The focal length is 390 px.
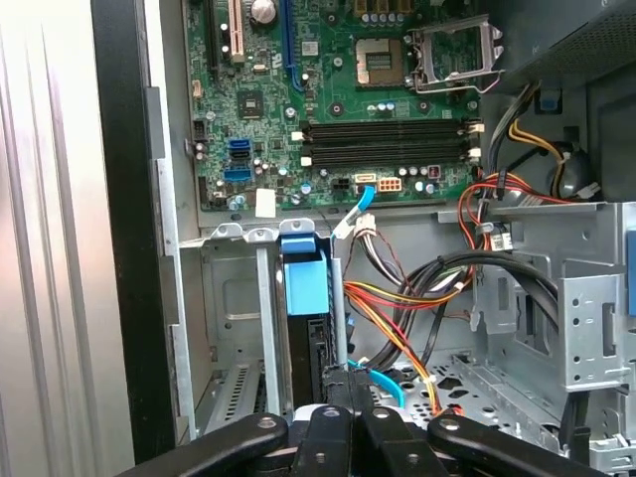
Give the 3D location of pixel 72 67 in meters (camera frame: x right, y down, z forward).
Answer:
(-0.214, -0.153, 0.338)

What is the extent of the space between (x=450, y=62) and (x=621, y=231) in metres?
0.21

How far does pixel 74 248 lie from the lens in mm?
348

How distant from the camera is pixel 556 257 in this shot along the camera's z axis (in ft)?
0.86

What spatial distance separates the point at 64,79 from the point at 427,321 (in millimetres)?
391

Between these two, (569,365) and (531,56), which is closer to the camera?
(569,365)

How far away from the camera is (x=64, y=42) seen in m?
0.34

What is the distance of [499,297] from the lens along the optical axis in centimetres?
31.4

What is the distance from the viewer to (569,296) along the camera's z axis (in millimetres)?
206

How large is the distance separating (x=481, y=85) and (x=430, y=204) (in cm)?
10.8

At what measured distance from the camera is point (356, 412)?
0.13 m

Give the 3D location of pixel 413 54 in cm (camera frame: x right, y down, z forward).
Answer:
(8.4, -16.5, 34.0)

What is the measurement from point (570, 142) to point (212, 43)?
1.102 feet

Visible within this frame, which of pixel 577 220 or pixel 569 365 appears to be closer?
pixel 569 365

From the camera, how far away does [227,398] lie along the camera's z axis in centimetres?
27.9

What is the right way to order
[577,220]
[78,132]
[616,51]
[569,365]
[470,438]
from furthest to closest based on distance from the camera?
[78,132] > [616,51] > [577,220] > [569,365] > [470,438]

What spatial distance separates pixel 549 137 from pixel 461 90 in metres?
0.10

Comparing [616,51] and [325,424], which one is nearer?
[325,424]

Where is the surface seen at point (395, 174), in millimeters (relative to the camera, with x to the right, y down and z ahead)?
(67, -60, 344)

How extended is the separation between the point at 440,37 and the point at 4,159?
394mm

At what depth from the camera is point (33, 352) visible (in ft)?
1.15

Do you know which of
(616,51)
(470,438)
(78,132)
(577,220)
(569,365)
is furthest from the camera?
(78,132)

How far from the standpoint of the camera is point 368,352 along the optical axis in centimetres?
37.0
